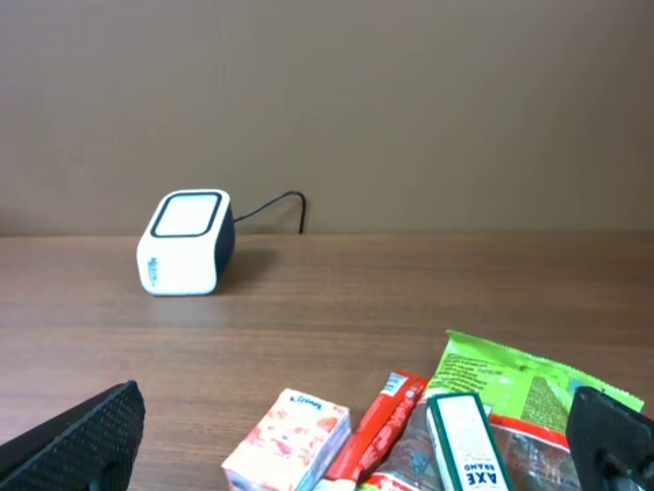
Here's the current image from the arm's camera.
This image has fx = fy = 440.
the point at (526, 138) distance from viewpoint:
55 cm.
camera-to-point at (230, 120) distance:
60 cm.
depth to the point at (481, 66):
52 cm.
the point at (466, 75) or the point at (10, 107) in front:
The point at (466, 75).
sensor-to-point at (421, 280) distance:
50 cm.
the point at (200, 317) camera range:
47 cm.
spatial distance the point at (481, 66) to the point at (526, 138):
11 cm.
